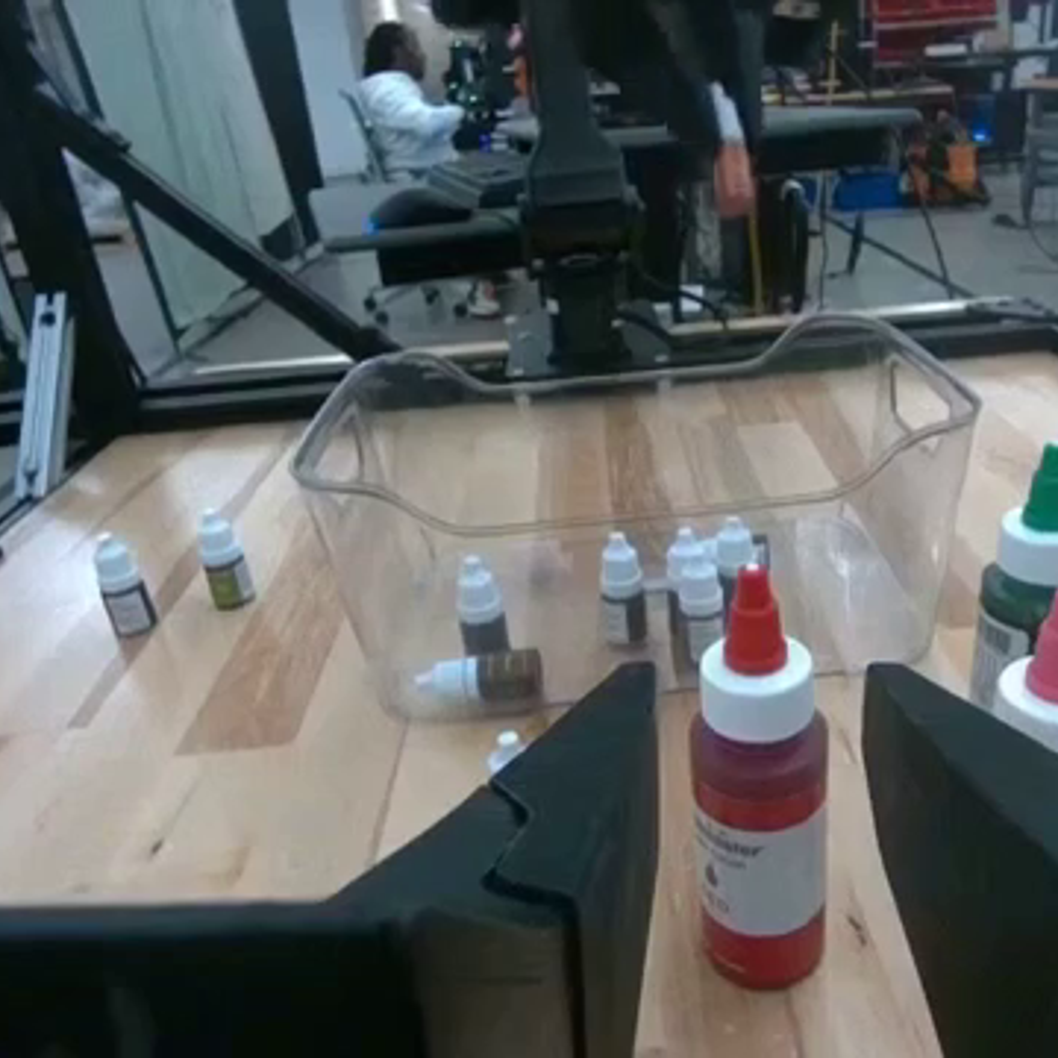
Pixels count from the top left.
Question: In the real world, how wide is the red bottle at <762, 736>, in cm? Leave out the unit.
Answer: 3.1

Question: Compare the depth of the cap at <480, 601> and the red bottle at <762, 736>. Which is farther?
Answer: cap

